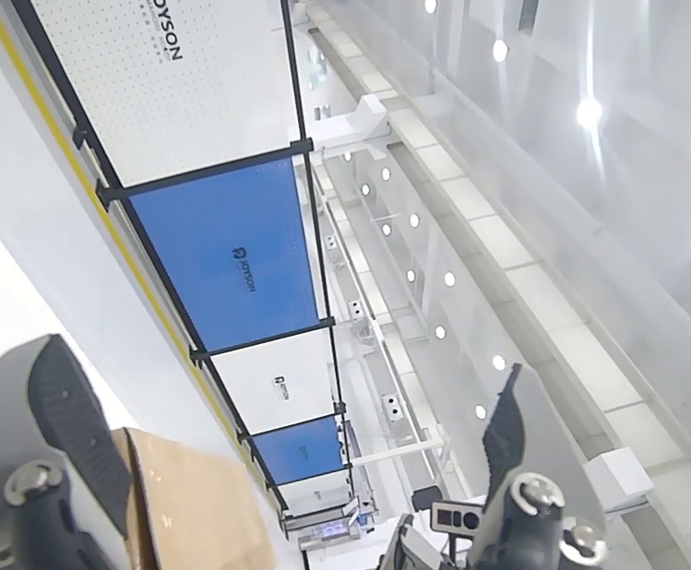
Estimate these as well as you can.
Depth reading at the spot at (276,292)?

about 3.09 metres

Depth reading at the spot at (134,399)?

about 2.01 metres

Depth reading at the spot at (71,224)?

about 1.87 metres

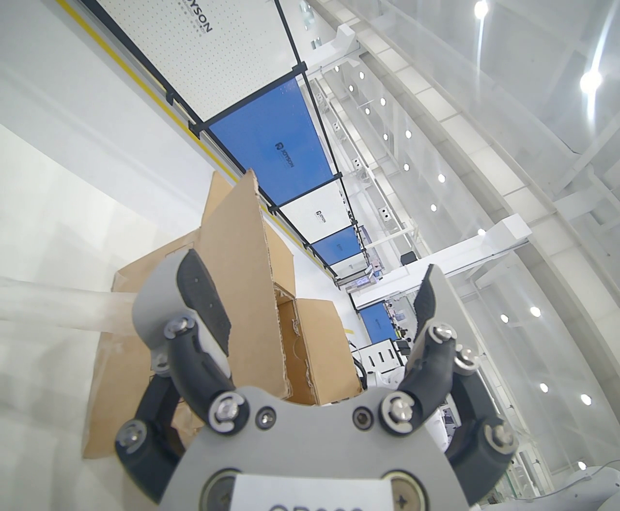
Depth reading at the spot at (535,349)?

about 6.49 metres

Depth reading at the spot at (100,147)?

about 1.09 metres

Depth reading at the spot at (522,308)?

about 6.57 metres

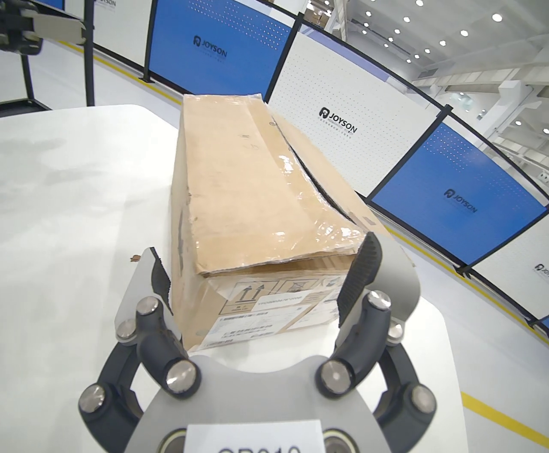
Depth reading at the spot at (149,38)?

about 2.03 metres

Depth reading at the spot at (402,135)?

about 1.92 metres

Depth reading at the spot at (173,40)?

about 1.99 metres

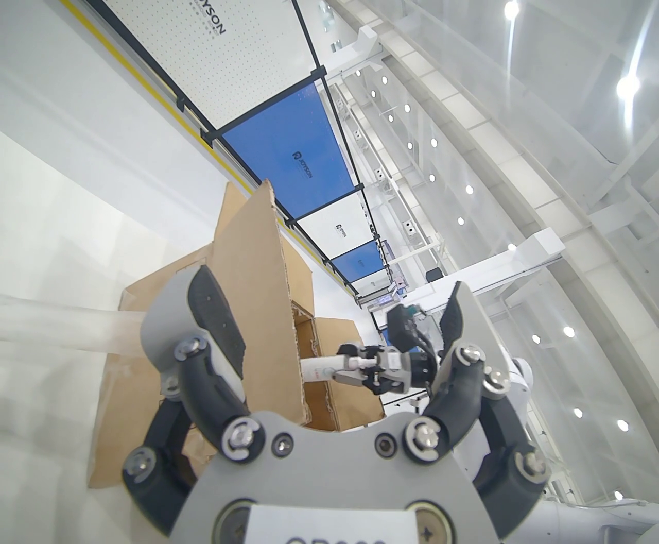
Depth reading at the spot at (381,101)?

about 9.19 metres

Depth reading at the spot at (545,174)?

about 5.98 metres

Depth reading at the spot at (557,226)?

about 5.69 metres

